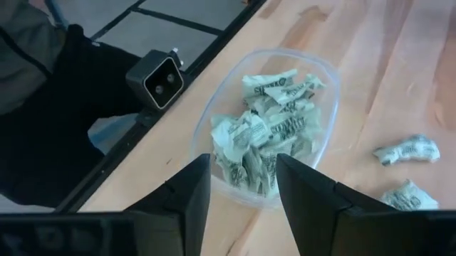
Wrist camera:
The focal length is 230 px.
Hey, is the hand aimed at the white packet at column 255, row 82 to within about 2 inches?
Answer:
yep
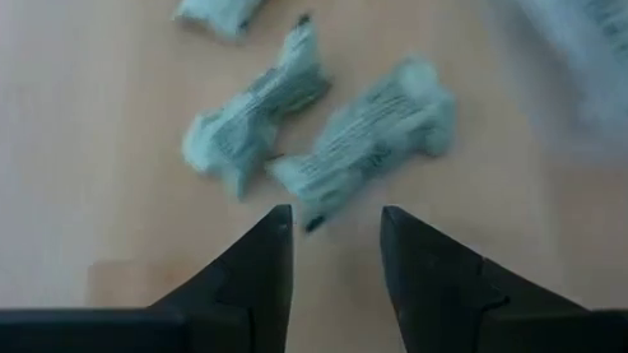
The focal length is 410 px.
Hey, is the hand aimed at the white packet at column 394, row 122 to within about 0.47 inches?
Answer:
nope
